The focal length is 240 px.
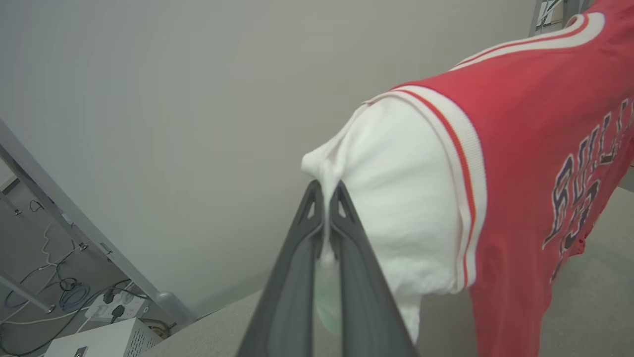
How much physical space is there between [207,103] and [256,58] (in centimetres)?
12.3

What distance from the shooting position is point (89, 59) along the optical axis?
35.8 cm

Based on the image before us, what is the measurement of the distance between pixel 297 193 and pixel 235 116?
0.775 feet

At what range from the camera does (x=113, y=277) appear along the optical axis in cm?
101.7

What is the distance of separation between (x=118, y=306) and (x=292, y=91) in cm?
103.5

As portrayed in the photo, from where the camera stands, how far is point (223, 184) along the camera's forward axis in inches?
20.86

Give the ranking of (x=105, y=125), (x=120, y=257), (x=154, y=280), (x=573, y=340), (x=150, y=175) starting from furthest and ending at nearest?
(x=154, y=280), (x=120, y=257), (x=150, y=175), (x=105, y=125), (x=573, y=340)

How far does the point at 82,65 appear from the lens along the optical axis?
0.358m

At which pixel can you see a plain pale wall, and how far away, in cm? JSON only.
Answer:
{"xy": [197, 99], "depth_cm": 43.5}

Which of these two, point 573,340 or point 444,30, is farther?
point 444,30

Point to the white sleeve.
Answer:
(396, 208)

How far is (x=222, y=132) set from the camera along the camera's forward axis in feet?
1.565

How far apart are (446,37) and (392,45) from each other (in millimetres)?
150

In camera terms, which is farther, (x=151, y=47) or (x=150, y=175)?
(x=150, y=175)

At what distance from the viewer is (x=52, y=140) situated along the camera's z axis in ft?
1.262

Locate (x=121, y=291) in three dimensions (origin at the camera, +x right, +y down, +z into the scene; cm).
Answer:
(-77.4, 48.0, 91.8)

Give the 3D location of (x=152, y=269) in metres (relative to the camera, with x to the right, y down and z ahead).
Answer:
(-0.399, 0.241, 0.573)

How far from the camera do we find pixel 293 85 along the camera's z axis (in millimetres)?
484

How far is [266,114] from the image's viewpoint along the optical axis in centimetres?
49.2
